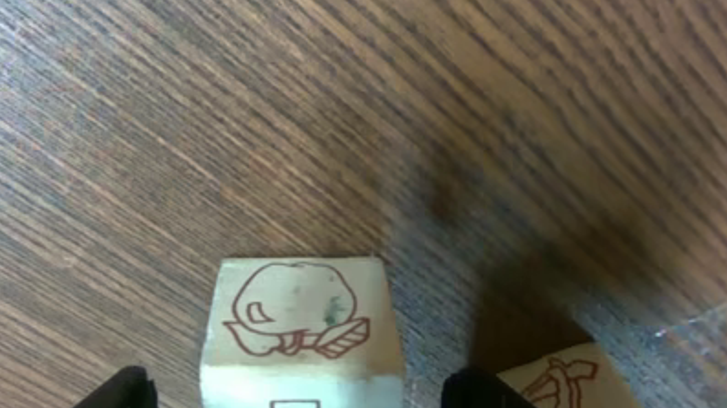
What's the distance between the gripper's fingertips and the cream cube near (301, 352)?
roughly 1.1 centimetres

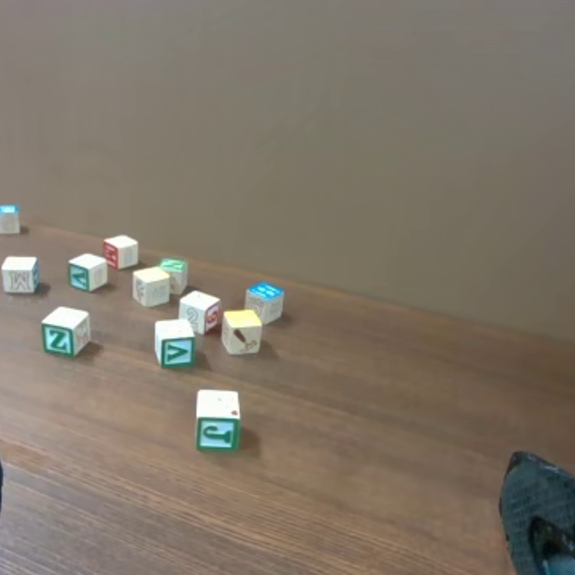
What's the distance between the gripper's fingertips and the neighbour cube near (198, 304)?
roughly 41.1 centimetres

